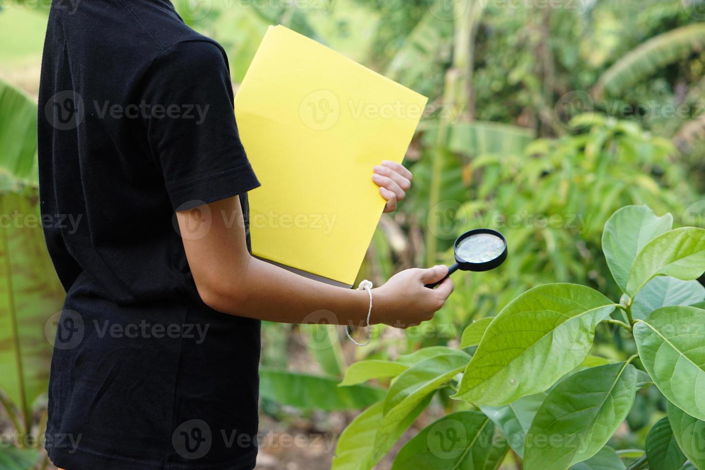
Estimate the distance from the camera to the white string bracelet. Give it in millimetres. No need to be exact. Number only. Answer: 987
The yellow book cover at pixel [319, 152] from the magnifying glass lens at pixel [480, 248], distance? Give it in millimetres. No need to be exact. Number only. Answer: 209
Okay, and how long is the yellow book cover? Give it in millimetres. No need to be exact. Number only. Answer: 260
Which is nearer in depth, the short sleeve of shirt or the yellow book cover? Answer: short sleeve of shirt
